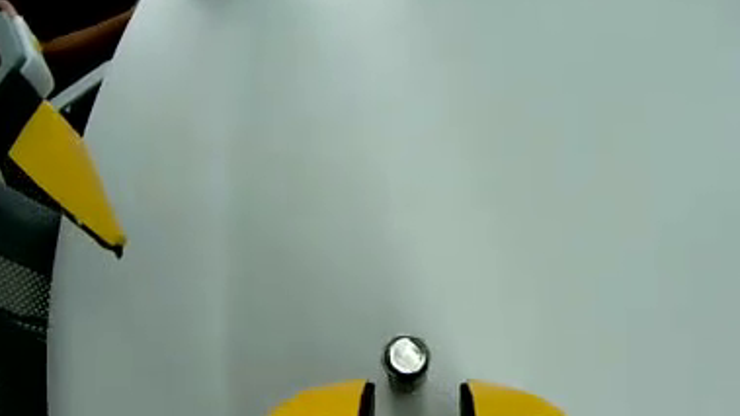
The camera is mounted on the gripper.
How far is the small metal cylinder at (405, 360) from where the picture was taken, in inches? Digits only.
4.6
